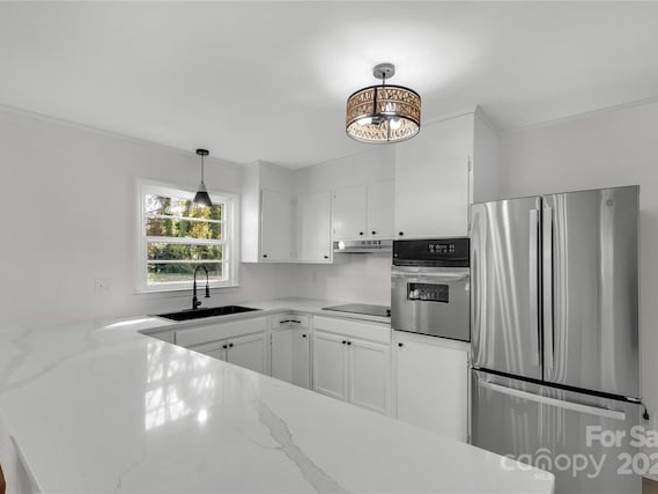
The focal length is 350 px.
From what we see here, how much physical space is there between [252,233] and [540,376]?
273 centimetres

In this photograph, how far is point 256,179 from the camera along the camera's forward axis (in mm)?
3599

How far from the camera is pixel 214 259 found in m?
3.58

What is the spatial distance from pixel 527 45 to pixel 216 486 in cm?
204

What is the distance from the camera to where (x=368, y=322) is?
112 inches

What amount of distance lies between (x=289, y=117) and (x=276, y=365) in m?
2.15

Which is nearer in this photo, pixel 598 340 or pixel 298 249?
pixel 598 340

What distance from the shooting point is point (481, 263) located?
2.14 metres

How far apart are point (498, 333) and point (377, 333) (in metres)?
0.96

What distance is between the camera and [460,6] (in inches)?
54.1

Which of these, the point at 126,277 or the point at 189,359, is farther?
the point at 126,277

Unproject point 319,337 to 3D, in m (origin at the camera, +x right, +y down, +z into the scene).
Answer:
(-0.08, 0.82, 3.18)

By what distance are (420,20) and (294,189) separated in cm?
266

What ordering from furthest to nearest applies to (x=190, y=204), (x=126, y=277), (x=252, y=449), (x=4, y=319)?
(x=190, y=204) > (x=126, y=277) > (x=4, y=319) > (x=252, y=449)

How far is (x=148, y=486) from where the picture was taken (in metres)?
0.71

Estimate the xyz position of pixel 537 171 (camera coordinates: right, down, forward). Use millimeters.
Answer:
(1547, -558, 2567)

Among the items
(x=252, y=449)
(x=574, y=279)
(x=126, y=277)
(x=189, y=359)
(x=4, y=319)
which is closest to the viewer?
(x=252, y=449)

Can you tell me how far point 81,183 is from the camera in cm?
264

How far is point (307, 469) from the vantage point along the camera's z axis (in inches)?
29.7

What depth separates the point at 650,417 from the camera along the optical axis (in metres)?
2.13

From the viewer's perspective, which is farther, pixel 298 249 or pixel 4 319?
pixel 298 249

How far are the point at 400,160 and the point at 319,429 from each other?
2.19m

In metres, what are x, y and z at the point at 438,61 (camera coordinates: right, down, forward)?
(0.55, -0.93, 1.74)
